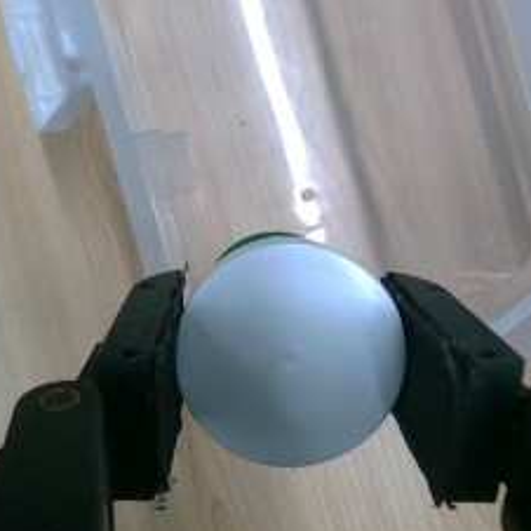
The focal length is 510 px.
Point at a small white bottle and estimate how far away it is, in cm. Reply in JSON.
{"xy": [290, 358], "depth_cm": 8.4}
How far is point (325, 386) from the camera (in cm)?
8.4
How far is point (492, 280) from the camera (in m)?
0.26
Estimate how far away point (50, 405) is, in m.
0.07
